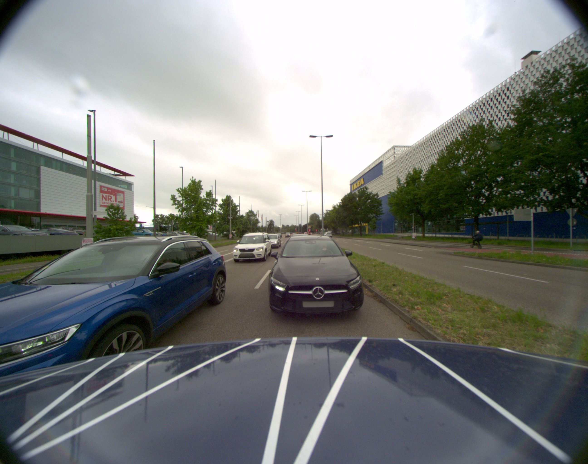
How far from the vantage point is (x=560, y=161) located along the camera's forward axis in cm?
1752

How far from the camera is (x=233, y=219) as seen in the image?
160ft

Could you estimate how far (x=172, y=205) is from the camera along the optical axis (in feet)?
99.4

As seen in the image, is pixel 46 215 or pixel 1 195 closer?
pixel 1 195

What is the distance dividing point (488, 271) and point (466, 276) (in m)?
2.05

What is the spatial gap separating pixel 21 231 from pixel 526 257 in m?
36.6

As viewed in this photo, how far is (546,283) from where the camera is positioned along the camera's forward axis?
6.60 metres

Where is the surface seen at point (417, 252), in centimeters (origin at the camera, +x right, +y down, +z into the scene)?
(991, 151, 1666)

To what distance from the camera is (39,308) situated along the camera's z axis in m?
2.02

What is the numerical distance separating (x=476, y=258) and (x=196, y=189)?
34.3 meters

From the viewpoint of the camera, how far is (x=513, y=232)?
36174mm

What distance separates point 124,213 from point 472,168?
38.7 meters

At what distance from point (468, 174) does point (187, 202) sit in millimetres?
39185

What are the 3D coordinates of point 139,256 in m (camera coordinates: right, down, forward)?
(-2.24, 0.32, 2.98)

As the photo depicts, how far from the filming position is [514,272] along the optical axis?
330 inches

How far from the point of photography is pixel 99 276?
11.6ft

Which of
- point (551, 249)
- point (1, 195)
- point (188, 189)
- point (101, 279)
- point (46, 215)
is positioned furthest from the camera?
point (46, 215)

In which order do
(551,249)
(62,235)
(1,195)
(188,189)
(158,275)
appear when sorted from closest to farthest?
(158,275), (551,249), (62,235), (188,189), (1,195)

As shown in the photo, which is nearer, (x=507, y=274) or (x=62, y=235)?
(x=507, y=274)

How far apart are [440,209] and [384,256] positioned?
1087 inches

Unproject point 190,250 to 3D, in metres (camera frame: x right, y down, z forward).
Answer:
(-1.94, 0.31, 3.82)

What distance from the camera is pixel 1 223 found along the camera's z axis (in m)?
50.2

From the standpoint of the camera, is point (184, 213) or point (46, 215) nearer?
point (184, 213)
